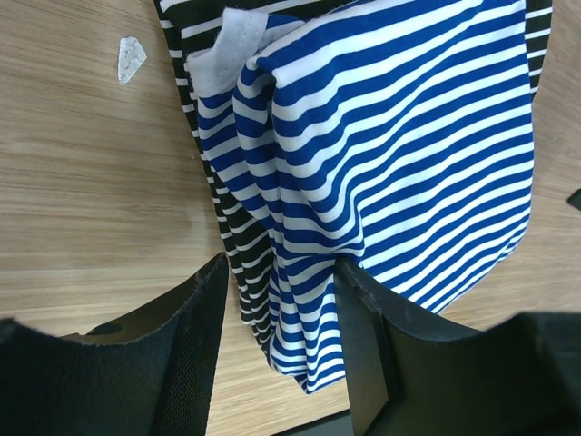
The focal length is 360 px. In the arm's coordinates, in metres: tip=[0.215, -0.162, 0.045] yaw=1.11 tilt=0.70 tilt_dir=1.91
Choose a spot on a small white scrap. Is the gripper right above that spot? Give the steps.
Small white scrap: at (132, 54)
Spot straight below the gripper: (283, 263)
Error right in the picture ≈ -0.041 m
Error up in the picture ≈ 0.081 m
Picture right, in the arm's axes = (cos(yaw), sin(yaw)) = (cos(1.11), sin(1.11)) = (0.445, 0.896)
Picture up, in the arm's axes = (-sin(yaw), cos(yaw)) = (-0.896, 0.445)
Move = error right × picture right + error up × picture up = -0.041 × (0.445, 0.896) + 0.081 × (-0.896, 0.445) = (-0.091, -0.001) m
New position = tip + move = (0.215, -0.162) + (-0.091, -0.001) = (0.124, -0.163) m
Distance to move = √((-0.091)² + (-0.001)²) = 0.091 m
Lined up (within 0.02 m)? 0.091 ≥ 0.02, so no
